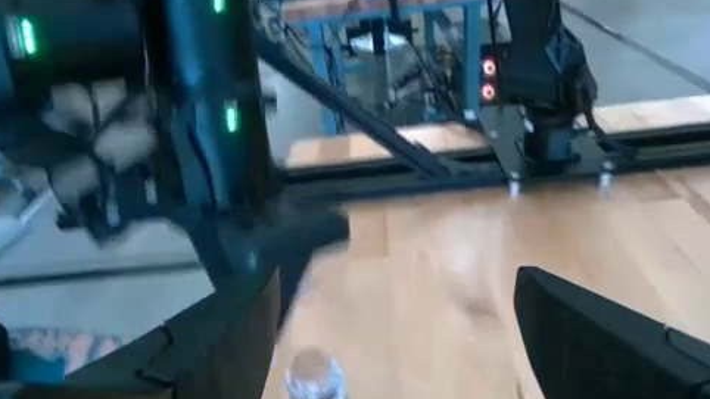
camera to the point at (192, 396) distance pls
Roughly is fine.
6 centimetres
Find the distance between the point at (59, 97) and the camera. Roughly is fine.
21 centimetres
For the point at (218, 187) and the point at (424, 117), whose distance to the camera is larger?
the point at (424, 117)
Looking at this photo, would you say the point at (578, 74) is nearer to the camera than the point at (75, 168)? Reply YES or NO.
NO
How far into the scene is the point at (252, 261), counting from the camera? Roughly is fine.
20 centimetres
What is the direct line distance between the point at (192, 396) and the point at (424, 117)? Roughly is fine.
231 centimetres
